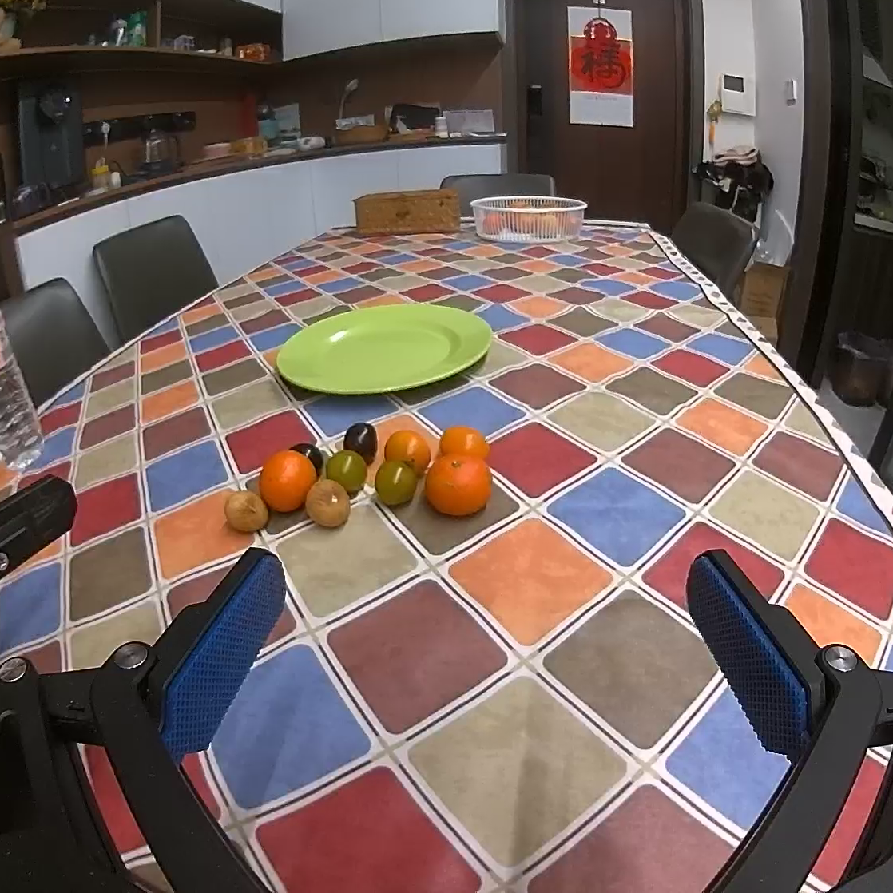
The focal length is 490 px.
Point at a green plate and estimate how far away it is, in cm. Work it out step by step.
Position in the image: (382, 347)
Opposite edges: (276, 361), (491, 336)
Span in the image = √((491 - 276)² + (361 - 336)²) = 216 px
Real span ≈ 22.1 cm
Depth = focal length · real span / span in the image = 490 · 22.1 / 216 = 50.1 cm
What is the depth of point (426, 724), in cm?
18.2
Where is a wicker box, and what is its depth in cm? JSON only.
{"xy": [409, 209], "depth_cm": 111.6}
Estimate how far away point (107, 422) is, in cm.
40.8
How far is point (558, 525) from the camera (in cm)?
29.2
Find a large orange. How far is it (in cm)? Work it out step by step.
Position in the image: (458, 483)
Opposite edges: (425, 485), (491, 485)
Span in the image = 491 - 425 = 66 px
Real span ≈ 4.0 cm
Depth = focal length · real span / span in the image = 490 · 4.0 / 66 = 29.7 cm
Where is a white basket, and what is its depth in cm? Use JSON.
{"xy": [511, 220], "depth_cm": 96.9}
